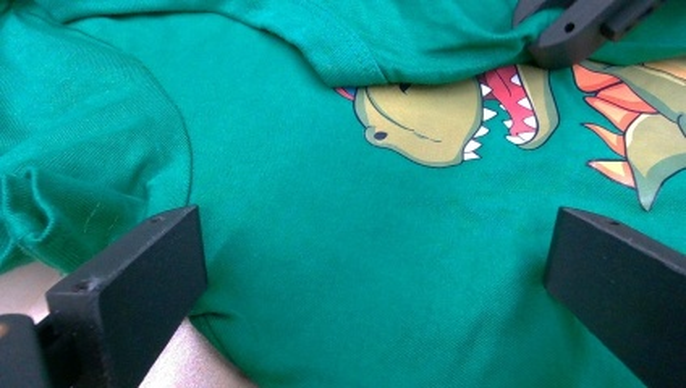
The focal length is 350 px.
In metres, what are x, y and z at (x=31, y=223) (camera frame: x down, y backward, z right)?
(0.008, -0.091, -0.081)

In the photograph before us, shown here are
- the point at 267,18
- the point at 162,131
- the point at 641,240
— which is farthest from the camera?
the point at 267,18

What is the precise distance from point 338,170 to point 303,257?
0.097ft

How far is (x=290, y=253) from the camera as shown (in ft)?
0.321

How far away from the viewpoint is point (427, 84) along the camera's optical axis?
0.126 meters

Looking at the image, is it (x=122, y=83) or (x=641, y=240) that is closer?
(x=641, y=240)

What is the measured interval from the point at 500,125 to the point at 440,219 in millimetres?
42

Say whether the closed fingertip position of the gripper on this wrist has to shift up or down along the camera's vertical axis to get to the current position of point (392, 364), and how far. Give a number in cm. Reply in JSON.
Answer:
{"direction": "down", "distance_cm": 3.4}

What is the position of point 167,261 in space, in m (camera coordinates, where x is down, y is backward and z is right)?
(0.013, -0.067, -0.034)

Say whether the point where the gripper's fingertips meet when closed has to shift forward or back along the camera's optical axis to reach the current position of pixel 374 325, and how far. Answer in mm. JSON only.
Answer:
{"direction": "back", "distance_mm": 24}

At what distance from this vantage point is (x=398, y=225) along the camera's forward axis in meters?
0.102

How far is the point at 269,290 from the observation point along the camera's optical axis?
0.093 meters

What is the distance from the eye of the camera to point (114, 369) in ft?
0.174

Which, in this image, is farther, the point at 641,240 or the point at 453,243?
the point at 453,243

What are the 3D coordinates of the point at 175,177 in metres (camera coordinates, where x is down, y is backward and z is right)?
(-0.005, -0.104, -0.050)

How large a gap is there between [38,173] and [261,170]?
5.9 centimetres

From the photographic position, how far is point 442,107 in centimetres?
12.2

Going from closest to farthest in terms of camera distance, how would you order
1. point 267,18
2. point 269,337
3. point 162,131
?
point 269,337 < point 162,131 < point 267,18

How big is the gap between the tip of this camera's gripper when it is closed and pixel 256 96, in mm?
58

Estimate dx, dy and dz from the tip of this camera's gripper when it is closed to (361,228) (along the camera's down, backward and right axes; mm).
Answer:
(3, 12, -4)

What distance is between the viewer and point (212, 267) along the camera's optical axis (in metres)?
0.096

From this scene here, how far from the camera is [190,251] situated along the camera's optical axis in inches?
2.95

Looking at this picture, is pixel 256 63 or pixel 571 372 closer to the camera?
pixel 571 372

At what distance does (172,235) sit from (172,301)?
13 millimetres

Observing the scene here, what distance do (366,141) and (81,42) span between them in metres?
0.114

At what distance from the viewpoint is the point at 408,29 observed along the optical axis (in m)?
0.132
